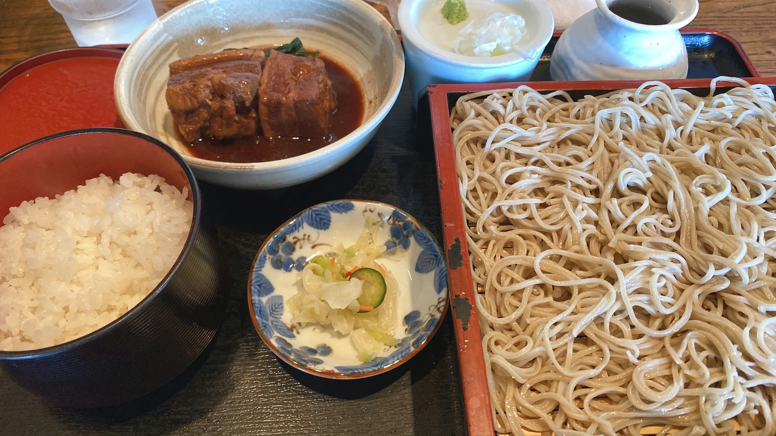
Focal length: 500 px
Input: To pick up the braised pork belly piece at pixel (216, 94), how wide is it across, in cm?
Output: About 5.3 cm.
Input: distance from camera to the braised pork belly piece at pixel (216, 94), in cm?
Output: About 28.4 cm.
